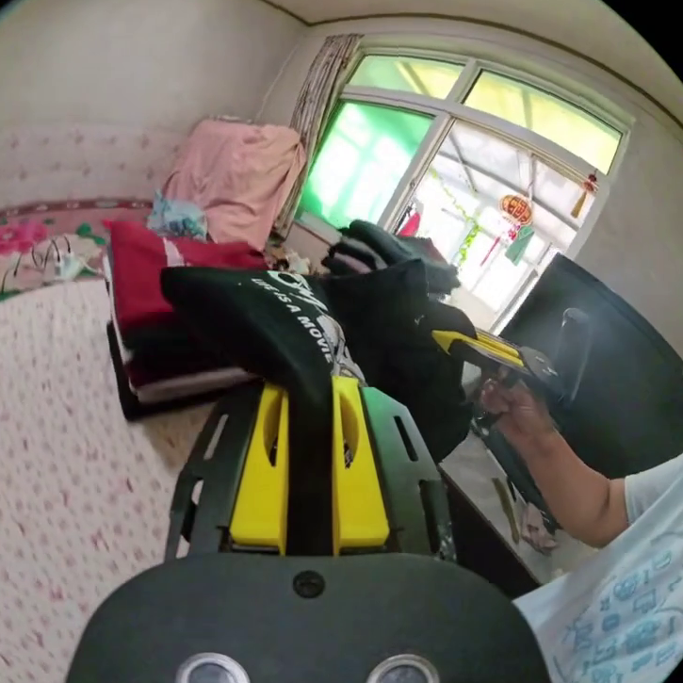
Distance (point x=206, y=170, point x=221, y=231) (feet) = 1.6
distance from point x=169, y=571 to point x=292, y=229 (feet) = 6.5
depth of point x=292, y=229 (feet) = 5.9
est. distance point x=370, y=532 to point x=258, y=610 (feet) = 0.1
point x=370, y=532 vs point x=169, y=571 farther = point x=370, y=532
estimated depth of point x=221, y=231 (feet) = 4.8
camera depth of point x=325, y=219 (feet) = 5.9
